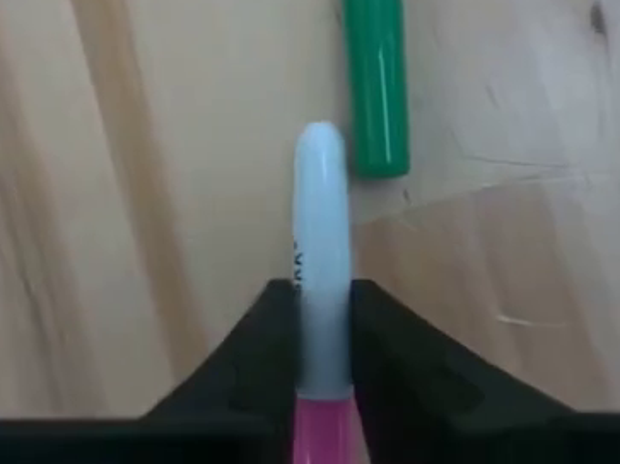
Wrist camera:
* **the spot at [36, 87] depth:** 9.2 cm
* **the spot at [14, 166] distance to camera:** 9.3 cm
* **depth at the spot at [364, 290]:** 9.4 cm
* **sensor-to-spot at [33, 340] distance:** 9.1 cm
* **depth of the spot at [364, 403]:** 9.1 cm
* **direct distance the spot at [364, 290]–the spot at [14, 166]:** 6.5 cm
